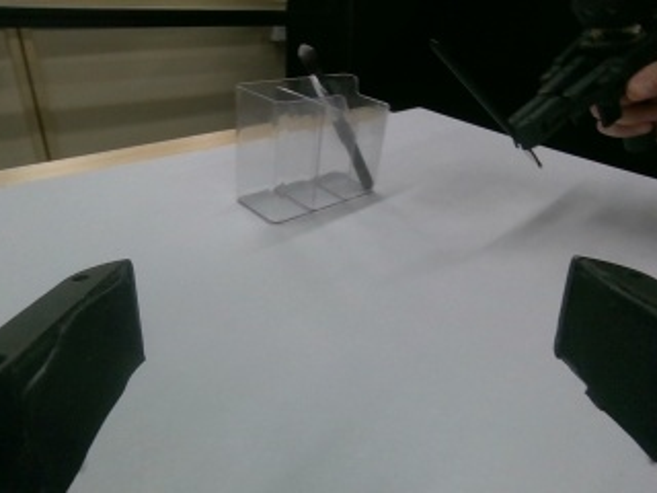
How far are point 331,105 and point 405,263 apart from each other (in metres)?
0.133

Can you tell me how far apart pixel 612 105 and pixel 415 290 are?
214 millimetres

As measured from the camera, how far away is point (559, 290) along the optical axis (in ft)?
1.083

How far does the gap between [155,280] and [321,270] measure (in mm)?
113

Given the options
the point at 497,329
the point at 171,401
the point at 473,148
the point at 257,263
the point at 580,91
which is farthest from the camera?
the point at 473,148

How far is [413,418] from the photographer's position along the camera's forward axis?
218 mm

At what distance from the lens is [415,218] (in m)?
0.401

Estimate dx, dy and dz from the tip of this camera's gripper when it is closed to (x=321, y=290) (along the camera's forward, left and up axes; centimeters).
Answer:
(18.3, 0.9, -2.3)

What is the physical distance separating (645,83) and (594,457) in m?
0.267

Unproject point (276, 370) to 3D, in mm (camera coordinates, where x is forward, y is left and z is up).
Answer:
(233, 28, -66)

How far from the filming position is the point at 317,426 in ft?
0.680

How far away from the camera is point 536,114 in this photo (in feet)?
1.147

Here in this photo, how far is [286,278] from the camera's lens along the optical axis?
0.303 meters

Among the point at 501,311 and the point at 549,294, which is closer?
the point at 501,311

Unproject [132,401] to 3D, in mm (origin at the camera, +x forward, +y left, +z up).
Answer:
(205, 93, -74)

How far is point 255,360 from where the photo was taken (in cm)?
23.7

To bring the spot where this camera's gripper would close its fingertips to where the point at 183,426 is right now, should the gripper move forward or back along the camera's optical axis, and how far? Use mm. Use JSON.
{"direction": "forward", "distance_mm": 85}

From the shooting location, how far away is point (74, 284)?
77mm

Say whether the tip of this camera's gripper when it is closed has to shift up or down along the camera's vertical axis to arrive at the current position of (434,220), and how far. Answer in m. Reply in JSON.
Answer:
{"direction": "up", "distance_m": 0.029}

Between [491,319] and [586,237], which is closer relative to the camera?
[491,319]

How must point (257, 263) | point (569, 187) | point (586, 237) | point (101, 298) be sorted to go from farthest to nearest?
1. point (569, 187)
2. point (586, 237)
3. point (257, 263)
4. point (101, 298)

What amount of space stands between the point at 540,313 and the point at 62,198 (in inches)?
14.92

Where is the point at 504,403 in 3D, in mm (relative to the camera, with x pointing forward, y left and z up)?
(233, -90, -81)

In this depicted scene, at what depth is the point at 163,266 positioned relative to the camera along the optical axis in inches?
11.76

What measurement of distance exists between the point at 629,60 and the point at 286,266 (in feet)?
0.952

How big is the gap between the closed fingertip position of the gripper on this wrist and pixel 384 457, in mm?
124

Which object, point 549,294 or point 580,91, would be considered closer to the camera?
point 549,294
